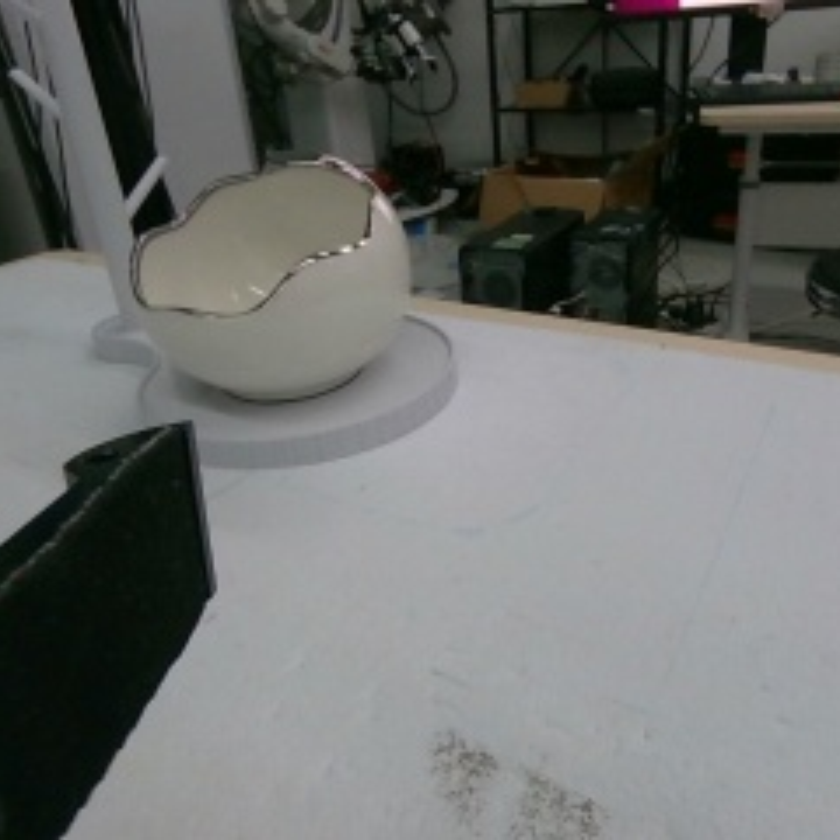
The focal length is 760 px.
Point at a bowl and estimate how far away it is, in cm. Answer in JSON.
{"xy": [253, 243], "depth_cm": 41.8}
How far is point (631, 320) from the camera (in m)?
1.898
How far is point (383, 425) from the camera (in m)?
0.358
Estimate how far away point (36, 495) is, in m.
0.338
